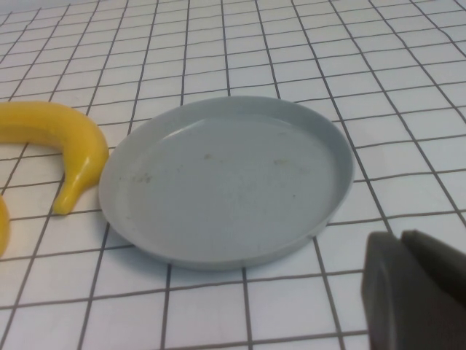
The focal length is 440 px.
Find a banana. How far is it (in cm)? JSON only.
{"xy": [55, 125], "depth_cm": 37.5}
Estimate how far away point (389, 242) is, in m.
0.107
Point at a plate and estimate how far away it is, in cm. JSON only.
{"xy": [226, 182], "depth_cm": 34.1}
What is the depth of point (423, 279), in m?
0.089
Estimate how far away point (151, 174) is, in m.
0.358
